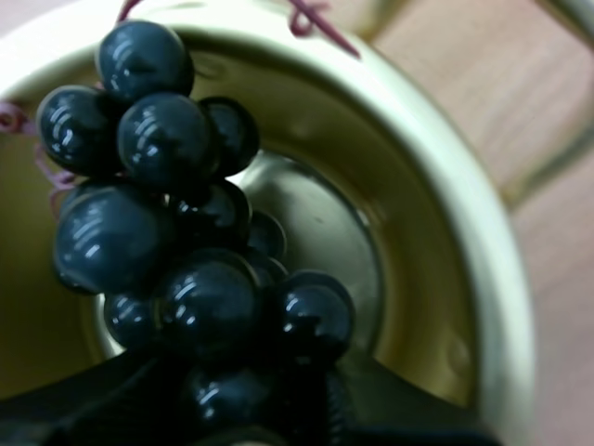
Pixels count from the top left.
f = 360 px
Measured from the camera, the spot at pixel (539, 428) is 140 mm away.
Between the spot at pixel (393, 389) and the spot at pixel (538, 342), the greater distance from the camera belongs to the spot at pixel (538, 342).
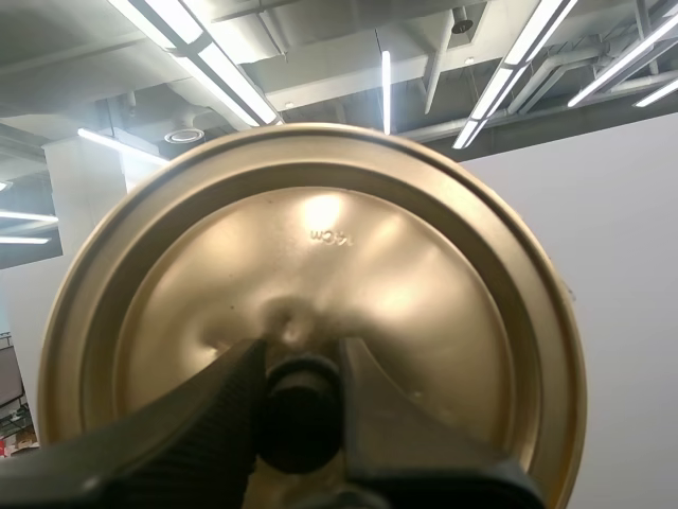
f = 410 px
Measured from the camera, the spot at pixel (408, 116) is 4867 mm away.
Between the spot at pixel (617, 86) and the spot at pixel (47, 127), the greater distance from the camera belongs to the spot at pixel (617, 86).
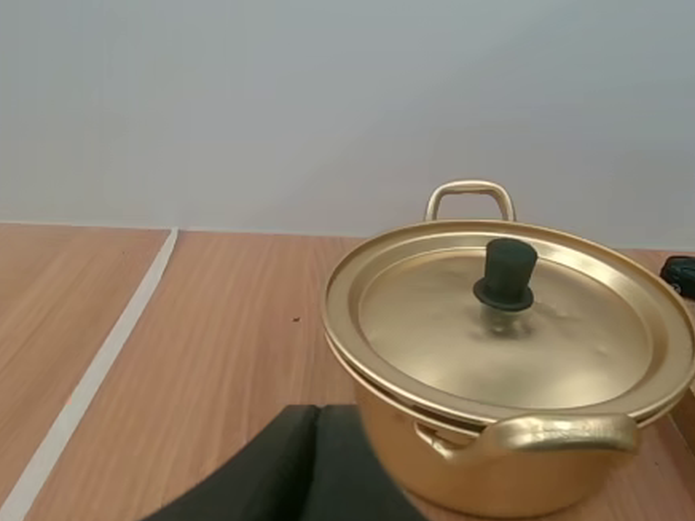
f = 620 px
Measured from the camera, the spot at pixel (340, 78) is 441 mm away.
Between the spot at pixel (353, 209) and the spot at pixel (404, 405), the greater distance from the camera belongs to the spot at pixel (353, 209).
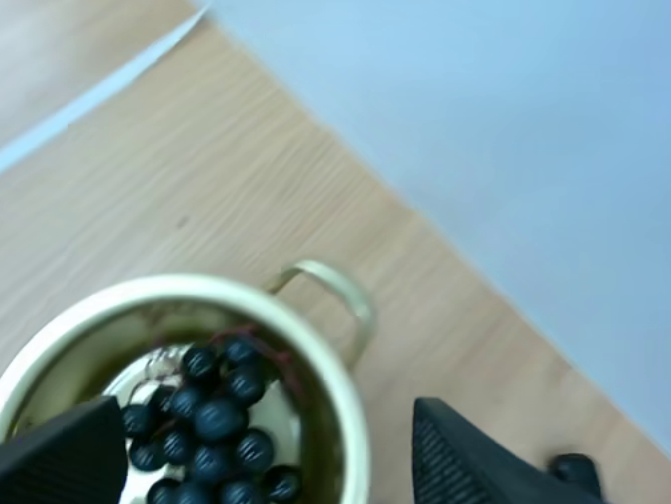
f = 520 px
Measured from the camera, the spot at pixel (244, 111) is 356 mm away.
Between the spot at pixel (88, 60) and the spot at pixel (41, 479), the greater distance from the camera belongs to the spot at pixel (88, 60).
